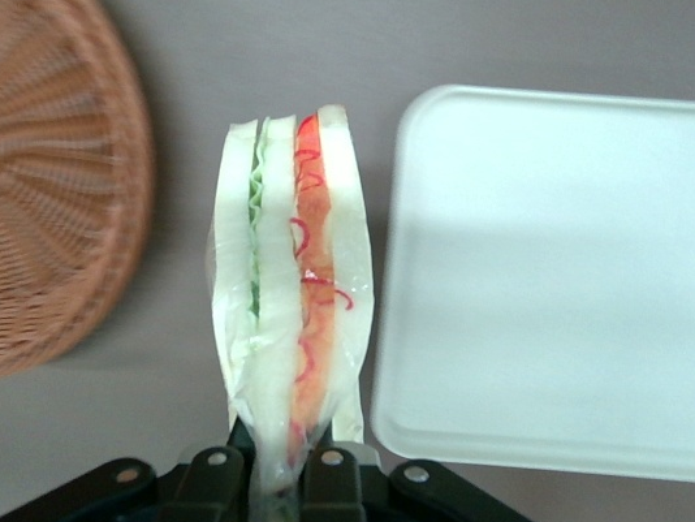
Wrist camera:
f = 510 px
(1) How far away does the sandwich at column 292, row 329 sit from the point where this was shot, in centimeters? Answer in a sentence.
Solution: It's 13.5cm away.
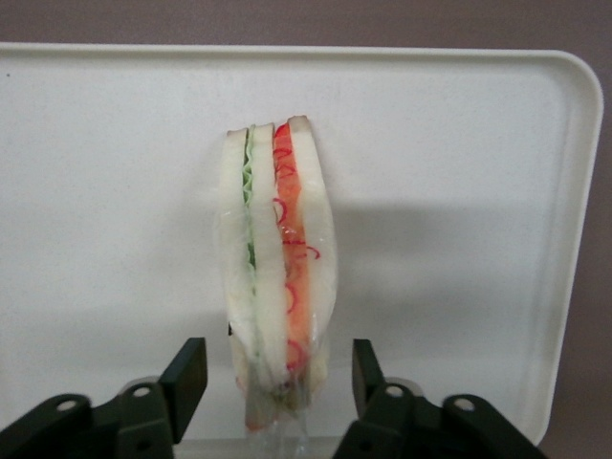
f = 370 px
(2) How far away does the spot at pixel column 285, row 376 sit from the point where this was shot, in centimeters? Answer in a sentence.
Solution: It's 13.5cm away.
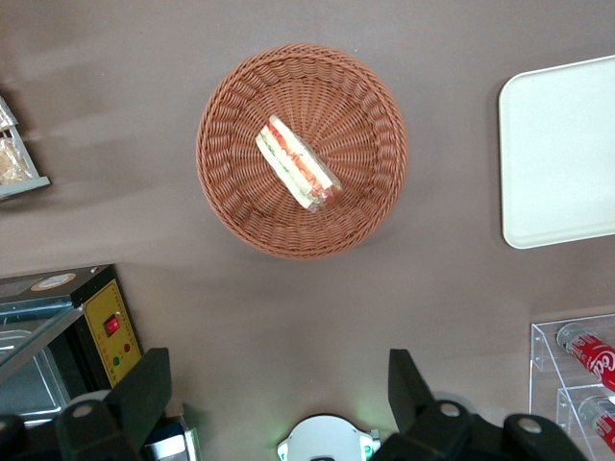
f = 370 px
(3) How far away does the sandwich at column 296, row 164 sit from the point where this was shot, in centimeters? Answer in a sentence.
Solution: It's 47.4cm away.
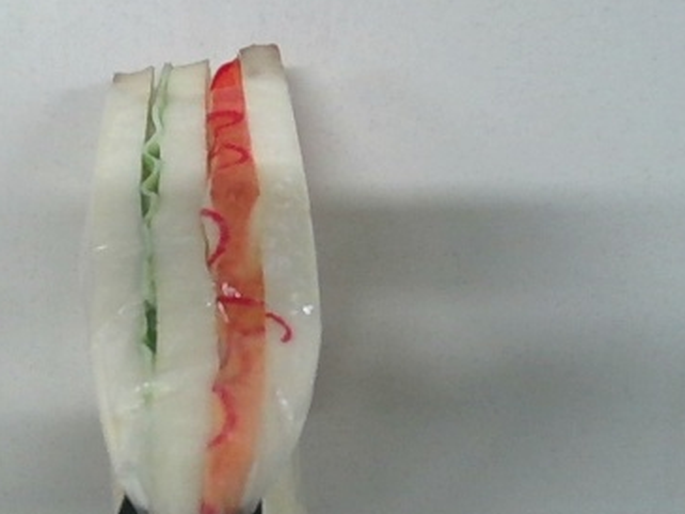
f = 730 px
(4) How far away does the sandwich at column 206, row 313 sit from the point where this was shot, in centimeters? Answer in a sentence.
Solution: It's 13.9cm away.
